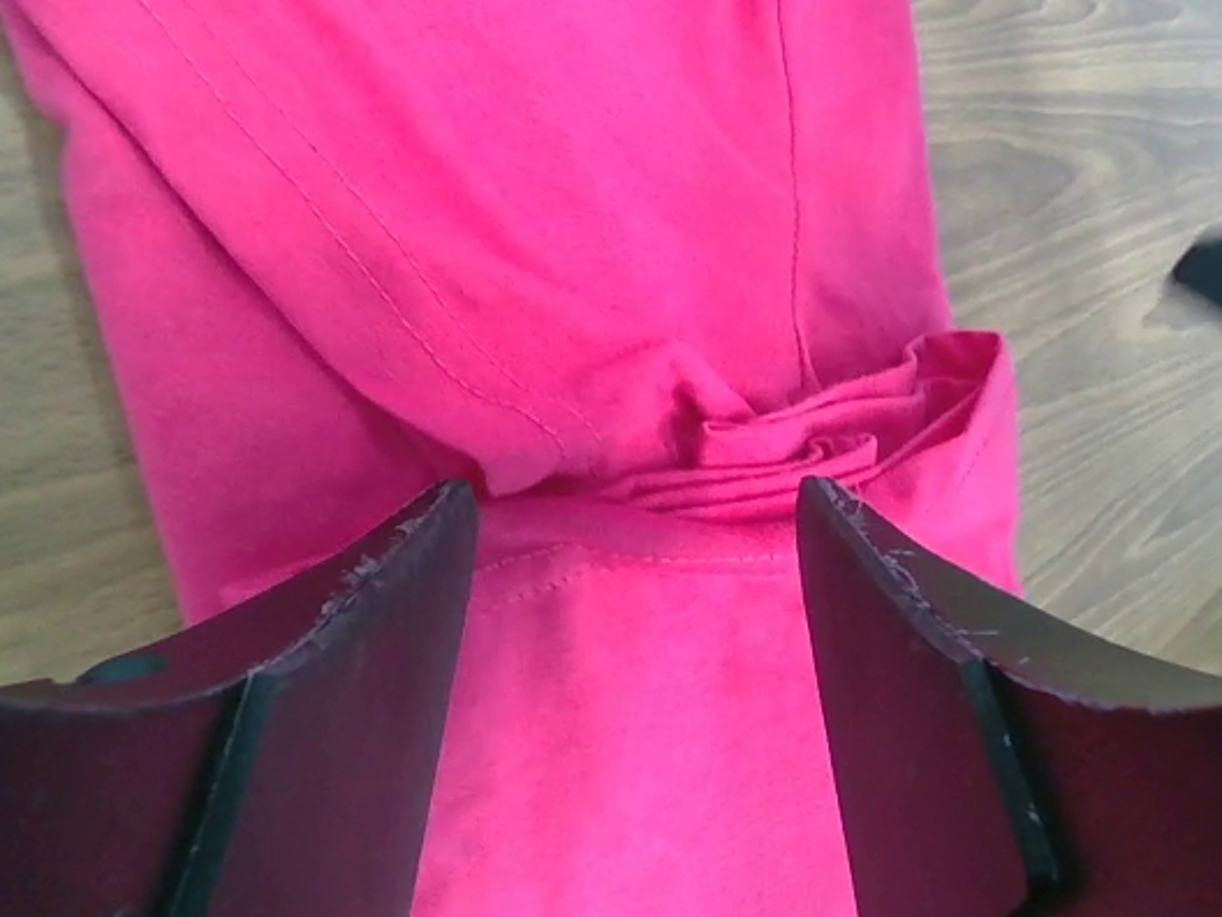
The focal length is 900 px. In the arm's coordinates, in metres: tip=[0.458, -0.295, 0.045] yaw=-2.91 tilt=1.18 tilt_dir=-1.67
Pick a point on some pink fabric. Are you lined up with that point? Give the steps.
Pink fabric: pixel (491, 156)
Spot straight below the gripper: (565, 490)
Error right in the image ≈ -0.015 m
Error up in the image ≈ 0.061 m
Image right, in the arm's axes = (cos(yaw), sin(yaw)) = (cos(-2.91), sin(-2.91)) = (-0.973, -0.230)
Image up, in the arm's axes = (-sin(yaw), cos(yaw)) = (0.230, -0.973)
Move = error right × image right + error up × image up = -0.015 × (-0.973, -0.230) + 0.061 × (0.230, -0.973) = (0.029, -0.056) m
New position = tip + move = (0.458, -0.295) + (0.029, -0.056) = (0.487, -0.351) m
Distance to move = √(0.029² + (-0.056)²) = 0.063 m
Lined up (within 0.02 m)? 0.063 ≥ 0.02, so no
